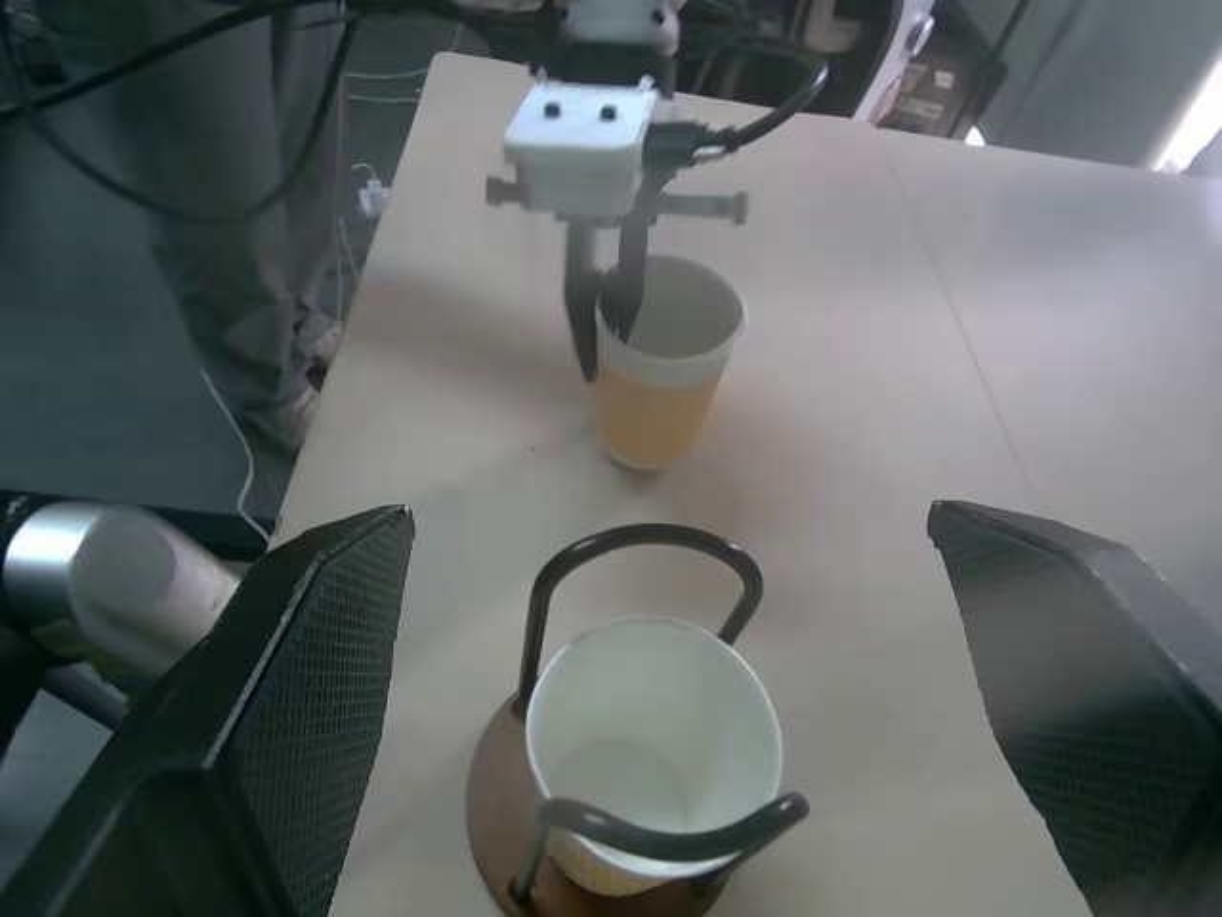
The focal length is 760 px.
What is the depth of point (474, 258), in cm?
48.2
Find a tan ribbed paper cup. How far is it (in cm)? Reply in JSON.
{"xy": [655, 386], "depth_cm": 34.5}
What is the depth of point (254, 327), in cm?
100.7
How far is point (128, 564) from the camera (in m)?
0.417
